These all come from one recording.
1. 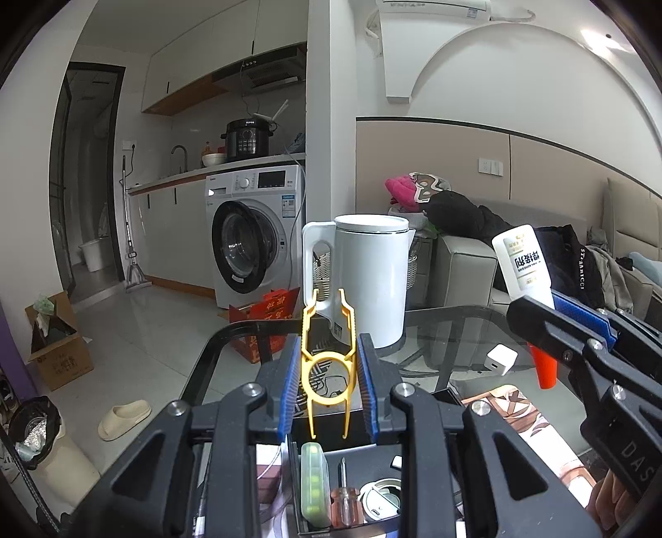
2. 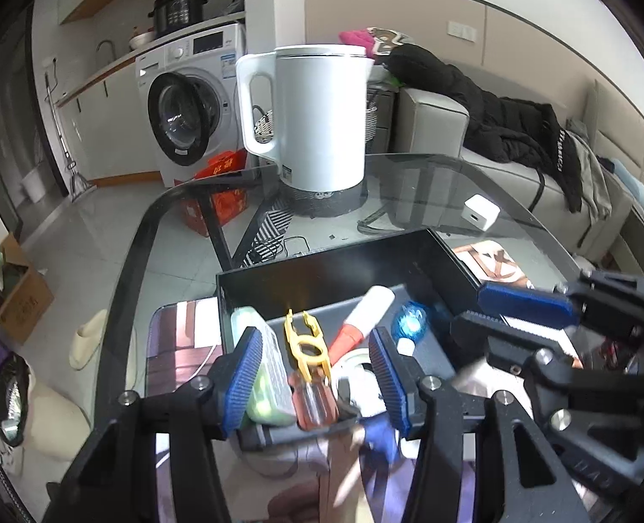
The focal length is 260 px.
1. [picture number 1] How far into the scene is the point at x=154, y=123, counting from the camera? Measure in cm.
175.6 centimeters
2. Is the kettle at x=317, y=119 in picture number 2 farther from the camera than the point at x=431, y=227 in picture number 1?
No
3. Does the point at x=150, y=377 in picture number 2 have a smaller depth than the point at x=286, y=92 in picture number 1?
Yes
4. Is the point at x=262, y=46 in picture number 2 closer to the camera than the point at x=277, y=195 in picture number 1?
Yes
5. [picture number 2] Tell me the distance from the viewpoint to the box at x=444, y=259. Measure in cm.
19.3 centimeters
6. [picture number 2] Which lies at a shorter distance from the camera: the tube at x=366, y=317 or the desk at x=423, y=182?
The tube
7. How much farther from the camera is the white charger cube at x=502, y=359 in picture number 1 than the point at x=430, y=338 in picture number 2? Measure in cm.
13.2 centimeters
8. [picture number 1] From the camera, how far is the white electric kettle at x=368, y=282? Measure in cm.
41.7 centimeters
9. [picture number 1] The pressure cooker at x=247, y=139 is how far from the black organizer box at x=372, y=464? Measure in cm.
152.0 centimeters
